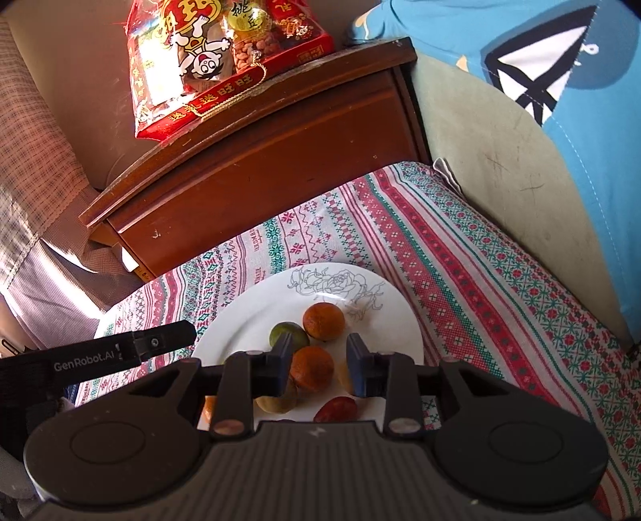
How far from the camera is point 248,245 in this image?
0.38m

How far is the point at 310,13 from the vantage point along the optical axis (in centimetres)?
35.9

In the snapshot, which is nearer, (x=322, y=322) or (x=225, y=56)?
(x=322, y=322)

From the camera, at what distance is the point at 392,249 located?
27.6 centimetres

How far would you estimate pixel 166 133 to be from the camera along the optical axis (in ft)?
1.67

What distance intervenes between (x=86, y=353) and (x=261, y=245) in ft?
0.81

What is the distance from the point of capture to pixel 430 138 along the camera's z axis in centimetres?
33.5

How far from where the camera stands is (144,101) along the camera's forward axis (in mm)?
430

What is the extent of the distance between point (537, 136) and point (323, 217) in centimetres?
25.1

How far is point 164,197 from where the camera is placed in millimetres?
350

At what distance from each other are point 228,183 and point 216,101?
0.24 meters

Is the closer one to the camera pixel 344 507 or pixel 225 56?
pixel 344 507

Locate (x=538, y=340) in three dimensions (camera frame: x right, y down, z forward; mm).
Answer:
(144, 46, 150)

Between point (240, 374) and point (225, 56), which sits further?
point (225, 56)

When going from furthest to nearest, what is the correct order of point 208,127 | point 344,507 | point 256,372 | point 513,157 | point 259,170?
1. point 259,170
2. point 208,127
3. point 513,157
4. point 256,372
5. point 344,507

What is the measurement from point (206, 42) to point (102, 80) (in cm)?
43.6

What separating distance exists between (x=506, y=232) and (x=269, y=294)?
238mm

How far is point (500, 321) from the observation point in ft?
0.57

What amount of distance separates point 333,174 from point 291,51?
250 mm

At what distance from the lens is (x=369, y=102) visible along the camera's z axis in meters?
0.30

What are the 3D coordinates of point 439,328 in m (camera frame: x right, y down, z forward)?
(0.088, 0.042, 0.198)

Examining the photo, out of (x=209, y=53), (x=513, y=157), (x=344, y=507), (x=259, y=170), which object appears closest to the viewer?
(x=344, y=507)

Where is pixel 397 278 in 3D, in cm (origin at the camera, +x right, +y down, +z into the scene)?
(6.9, 0.8, 24.9)
